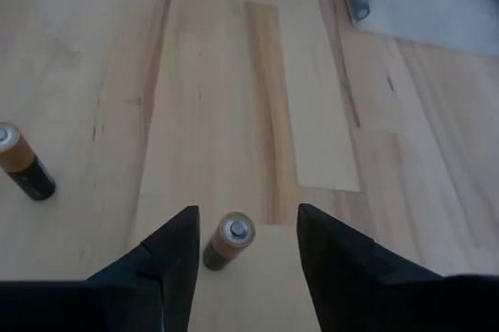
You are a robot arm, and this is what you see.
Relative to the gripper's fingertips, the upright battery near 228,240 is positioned 0.2 inches to the left, 0.3 inches down and 0.1 inches back.
